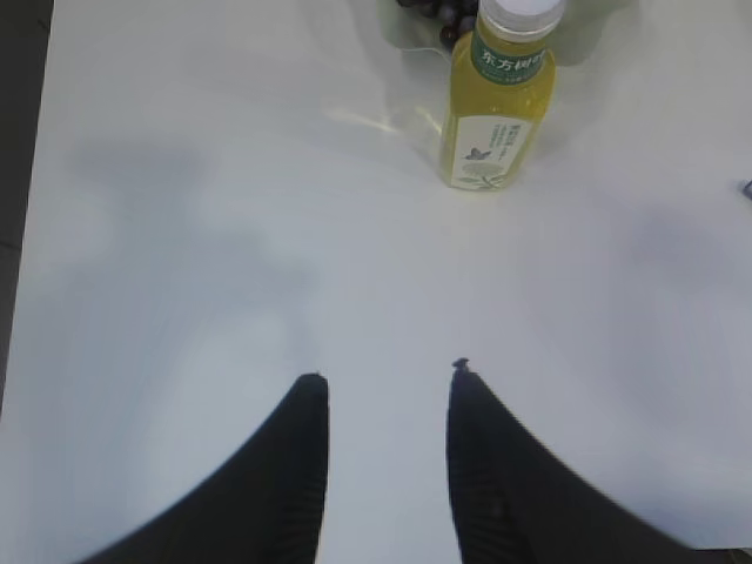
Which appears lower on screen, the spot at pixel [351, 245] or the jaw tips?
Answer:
the jaw tips
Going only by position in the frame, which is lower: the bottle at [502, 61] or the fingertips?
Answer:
the fingertips
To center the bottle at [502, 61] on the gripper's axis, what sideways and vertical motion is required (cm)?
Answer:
right by 6.2 cm, up by 6.2 cm
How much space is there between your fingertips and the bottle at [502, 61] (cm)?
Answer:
23.8 cm
